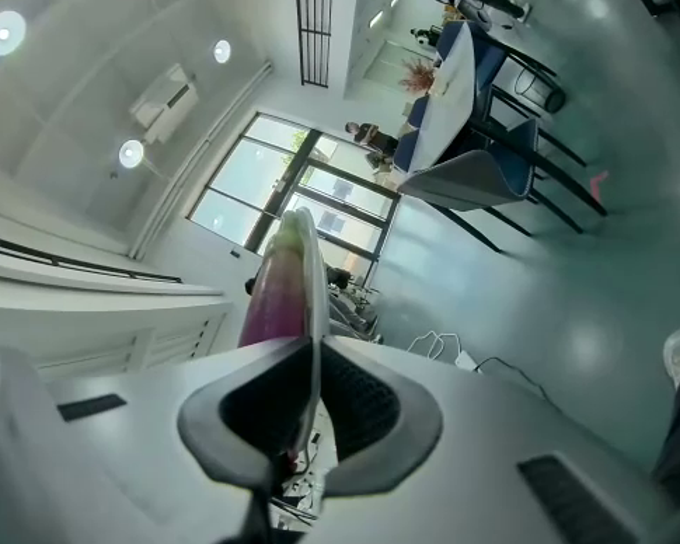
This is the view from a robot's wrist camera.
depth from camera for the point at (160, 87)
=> 2.42 m
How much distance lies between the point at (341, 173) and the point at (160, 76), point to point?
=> 4.79 m
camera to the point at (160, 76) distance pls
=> 2.32 m
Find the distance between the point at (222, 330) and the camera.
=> 4.11 m
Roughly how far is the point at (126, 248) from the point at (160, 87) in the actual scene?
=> 3.65 m
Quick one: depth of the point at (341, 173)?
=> 4.89 m
